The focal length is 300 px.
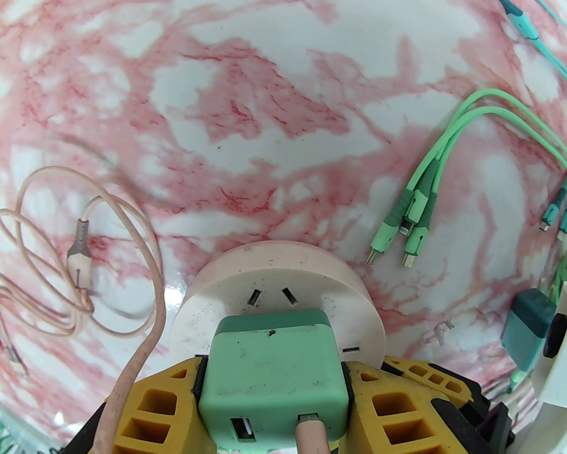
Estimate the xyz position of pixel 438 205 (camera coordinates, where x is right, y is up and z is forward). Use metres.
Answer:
(0.080, 0.012, 0.132)

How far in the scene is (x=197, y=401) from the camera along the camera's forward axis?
0.07m

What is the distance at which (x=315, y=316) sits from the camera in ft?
0.33

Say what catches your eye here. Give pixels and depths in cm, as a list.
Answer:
- green plug [269,368]: 7.7 cm

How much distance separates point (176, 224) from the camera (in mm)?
136

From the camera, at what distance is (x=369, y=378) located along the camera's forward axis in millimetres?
77

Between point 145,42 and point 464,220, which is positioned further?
point 464,220

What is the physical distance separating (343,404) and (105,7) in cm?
19.8

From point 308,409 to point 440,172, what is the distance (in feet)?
0.38

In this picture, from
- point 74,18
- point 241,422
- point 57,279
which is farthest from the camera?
point 57,279

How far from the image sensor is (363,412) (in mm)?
62

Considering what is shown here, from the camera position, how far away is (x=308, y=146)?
0.12 m

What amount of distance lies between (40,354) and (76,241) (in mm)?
135

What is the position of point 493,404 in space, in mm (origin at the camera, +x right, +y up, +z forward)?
(190, -154, 166)

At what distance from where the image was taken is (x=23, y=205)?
133mm

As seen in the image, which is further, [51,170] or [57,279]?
[57,279]

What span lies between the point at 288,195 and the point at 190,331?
0.07 meters

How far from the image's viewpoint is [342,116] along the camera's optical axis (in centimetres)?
12.1
